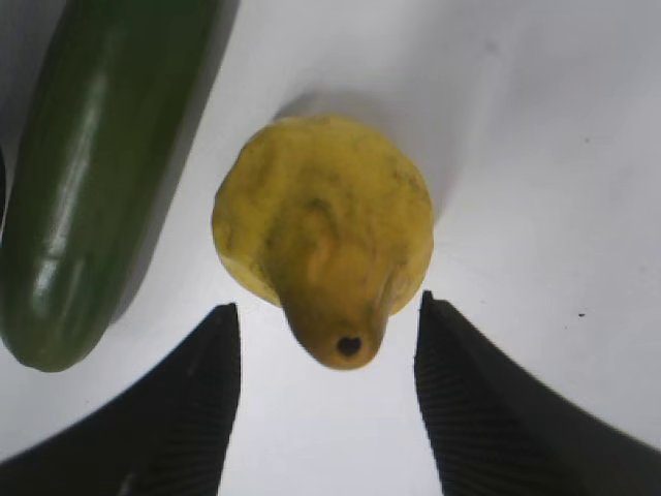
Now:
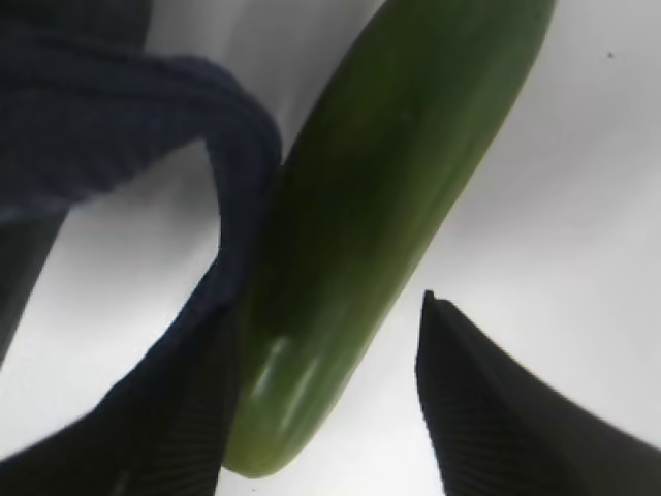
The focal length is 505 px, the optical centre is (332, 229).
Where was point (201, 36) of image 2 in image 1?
out of view
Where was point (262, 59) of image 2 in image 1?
[27, 32]
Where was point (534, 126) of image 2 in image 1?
[245, 67]
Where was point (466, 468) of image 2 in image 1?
on the gripper
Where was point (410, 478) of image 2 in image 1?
hidden
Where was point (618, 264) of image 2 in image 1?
hidden
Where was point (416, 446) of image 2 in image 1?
hidden
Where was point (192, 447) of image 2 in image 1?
on the gripper
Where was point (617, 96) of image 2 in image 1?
[302, 38]
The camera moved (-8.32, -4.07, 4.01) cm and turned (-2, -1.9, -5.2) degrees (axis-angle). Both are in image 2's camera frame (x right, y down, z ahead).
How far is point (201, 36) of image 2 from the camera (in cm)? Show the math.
Match in image 1: out of view, so can't triangulate
Depth by eye ≈ 16.2 cm
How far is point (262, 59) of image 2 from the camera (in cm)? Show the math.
Match in image 1: (27, 32)
Lens distortion: small
Without the rotation = (27, 32) rotated by (2, 1.9, 5.2) degrees = (65, -11)
Parallax in x = 65 - 262 = -197 px
Pixels from centre = 65 - 332 = -267 px
Depth = (focal length * move right - pixels from centre * move ahead) / parallax = (505 * (-8.32) - (-267) * 4.01) / (-197) = (-4201.6 - (-1070.67)) / (-197) = -3130.93 / (-197) = 15.9 cm
